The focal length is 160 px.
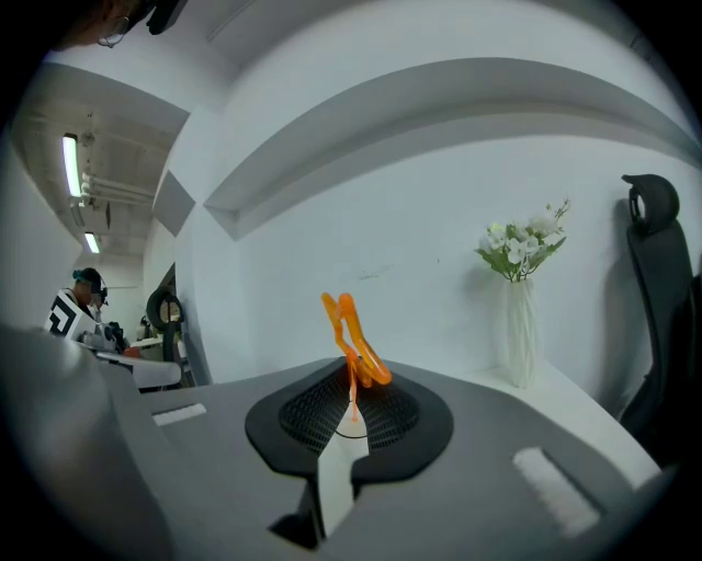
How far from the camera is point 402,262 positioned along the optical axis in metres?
0.387

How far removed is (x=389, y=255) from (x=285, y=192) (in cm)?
44.0

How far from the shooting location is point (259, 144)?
1.227 ft

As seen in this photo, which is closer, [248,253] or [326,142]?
[326,142]

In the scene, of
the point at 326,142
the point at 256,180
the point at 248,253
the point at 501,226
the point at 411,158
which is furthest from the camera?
the point at 248,253

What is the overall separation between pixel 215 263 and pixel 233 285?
11.7 centimetres

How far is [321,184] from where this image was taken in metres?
0.474

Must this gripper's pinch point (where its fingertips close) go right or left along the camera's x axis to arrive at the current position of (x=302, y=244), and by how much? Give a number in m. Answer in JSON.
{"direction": "left", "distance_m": 0.150}

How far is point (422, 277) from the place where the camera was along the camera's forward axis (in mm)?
369

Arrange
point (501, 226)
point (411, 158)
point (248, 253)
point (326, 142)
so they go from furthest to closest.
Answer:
1. point (248, 253)
2. point (326, 142)
3. point (411, 158)
4. point (501, 226)

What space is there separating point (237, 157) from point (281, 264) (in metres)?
0.414

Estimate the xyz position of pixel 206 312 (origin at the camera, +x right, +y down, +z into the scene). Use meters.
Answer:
(-0.540, 0.129, 0.492)

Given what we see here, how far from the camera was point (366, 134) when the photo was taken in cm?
41.3

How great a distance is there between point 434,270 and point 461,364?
0.238 m

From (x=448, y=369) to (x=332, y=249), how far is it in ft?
1.431

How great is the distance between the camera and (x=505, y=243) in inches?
7.44

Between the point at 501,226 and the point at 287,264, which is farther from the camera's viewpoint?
the point at 287,264

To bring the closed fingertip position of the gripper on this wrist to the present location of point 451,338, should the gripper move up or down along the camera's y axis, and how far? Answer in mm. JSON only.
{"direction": "down", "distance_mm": 87}

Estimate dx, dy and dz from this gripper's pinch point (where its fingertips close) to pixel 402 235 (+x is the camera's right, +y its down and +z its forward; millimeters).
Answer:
(127, -158, 280)

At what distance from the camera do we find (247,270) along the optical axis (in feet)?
2.025

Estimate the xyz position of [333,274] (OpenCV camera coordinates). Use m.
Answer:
(-0.051, -0.011, 0.459)

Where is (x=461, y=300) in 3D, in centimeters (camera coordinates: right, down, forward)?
(24.6, 5.1, 33.4)

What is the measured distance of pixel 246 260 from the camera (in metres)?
0.622

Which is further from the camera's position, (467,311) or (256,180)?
(256,180)

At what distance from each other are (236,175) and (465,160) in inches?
27.87

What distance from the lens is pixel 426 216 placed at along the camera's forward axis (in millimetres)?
363

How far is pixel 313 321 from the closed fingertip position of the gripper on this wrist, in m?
0.405
